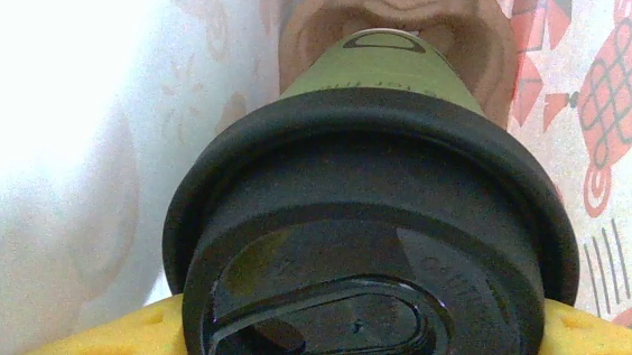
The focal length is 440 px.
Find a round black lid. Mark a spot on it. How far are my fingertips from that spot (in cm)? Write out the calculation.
Where the fingertips would meet: at (362, 324), depth ≈ 9.3 cm
Round black lid: at (370, 243), depth ≈ 6.9 cm
Ahead = object depth - fingertip depth = 6.9 - 9.3 = -2.4 cm
Right of the fingertips ≈ 0.1 cm
Down from the fingertips ≈ -2.2 cm
Total distance = sqrt(ahead^2 + right^2 + down^2) = sqrt((-2.4)^2 + 0.1^2 + (-2.2)^2) = 3.3 cm
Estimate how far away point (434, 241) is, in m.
0.066
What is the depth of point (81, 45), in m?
0.074
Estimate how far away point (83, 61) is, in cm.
7.5
